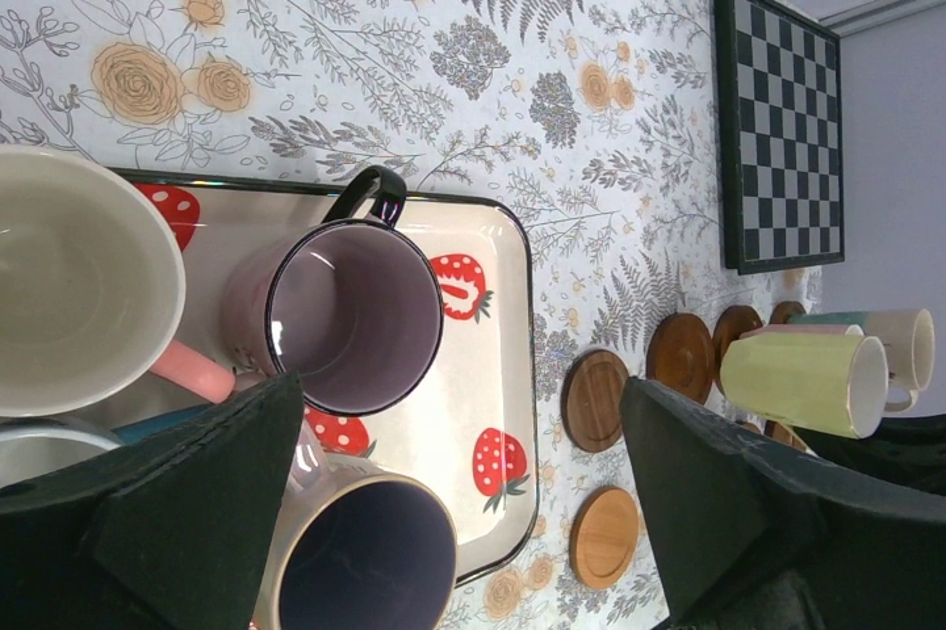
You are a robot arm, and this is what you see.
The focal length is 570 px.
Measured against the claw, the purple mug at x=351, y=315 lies left.
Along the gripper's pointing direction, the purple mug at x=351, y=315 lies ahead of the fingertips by 14cm.
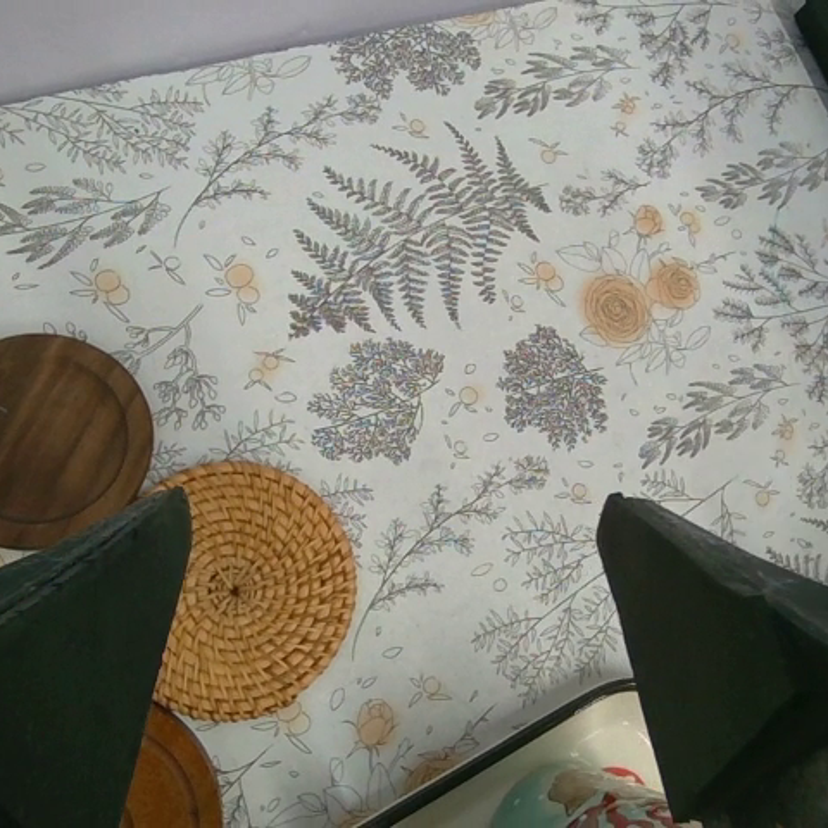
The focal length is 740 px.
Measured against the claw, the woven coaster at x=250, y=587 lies left.
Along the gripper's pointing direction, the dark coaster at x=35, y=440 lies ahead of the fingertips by 11cm.
